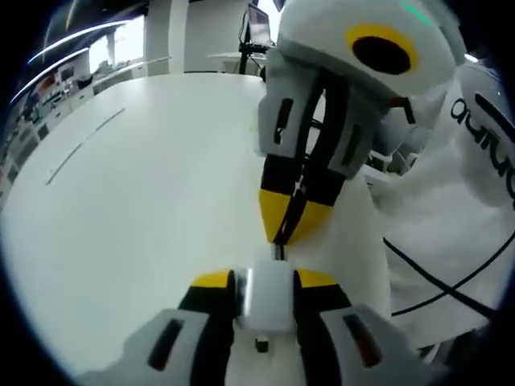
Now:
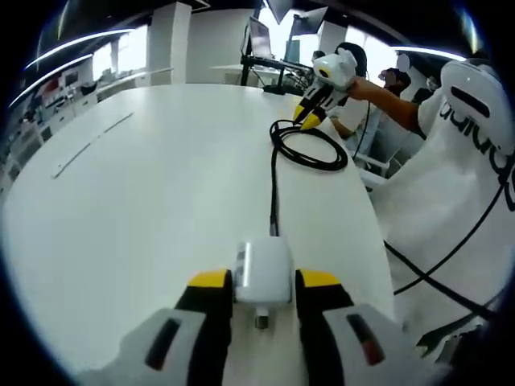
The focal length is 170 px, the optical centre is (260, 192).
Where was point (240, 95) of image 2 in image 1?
[238, 85]
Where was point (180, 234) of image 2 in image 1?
[176, 251]
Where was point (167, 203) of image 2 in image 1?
[160, 216]
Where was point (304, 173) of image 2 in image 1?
hidden
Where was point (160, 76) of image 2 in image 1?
[158, 66]
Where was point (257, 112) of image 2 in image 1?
[257, 103]
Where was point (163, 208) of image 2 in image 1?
[156, 221]
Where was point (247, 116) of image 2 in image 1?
[246, 108]
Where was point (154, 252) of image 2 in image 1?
[150, 272]
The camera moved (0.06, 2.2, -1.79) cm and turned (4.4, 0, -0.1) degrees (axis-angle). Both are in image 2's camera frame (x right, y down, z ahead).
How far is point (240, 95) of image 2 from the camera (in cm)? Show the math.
In image 1: (238, 85)
Lens distortion: too large to triangulate
Depth by eye ≈ 51.0 cm
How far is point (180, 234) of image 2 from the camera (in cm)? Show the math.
In image 1: (176, 251)
Lens distortion: too large to triangulate
Depth by eye ≈ 14.0 cm
